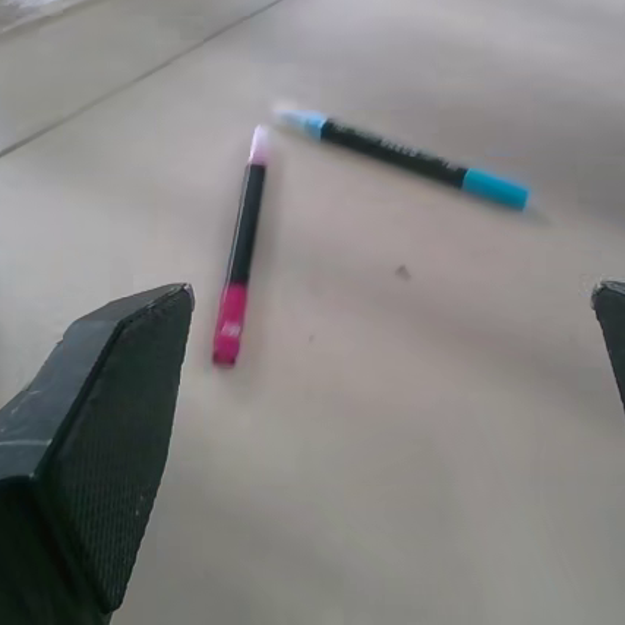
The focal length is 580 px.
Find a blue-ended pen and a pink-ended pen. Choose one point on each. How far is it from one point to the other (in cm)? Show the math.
Blue-ended pen: pixel (479, 182), depth ~ 26.1 cm
Pink-ended pen: pixel (231, 313), depth ~ 20.2 cm
Difference in the image plane ~ 11.4 cm
Depth difference = 26.1 - 20.2 = 5.9 cm
Total distance = sqrt(difference in the image plane**2 + depth difference**2) = sqrt(11.4**2 + 5.9**2) = 12.8 cm
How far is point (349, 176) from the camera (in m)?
0.265
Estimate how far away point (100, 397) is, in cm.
6.5
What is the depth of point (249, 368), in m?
0.193
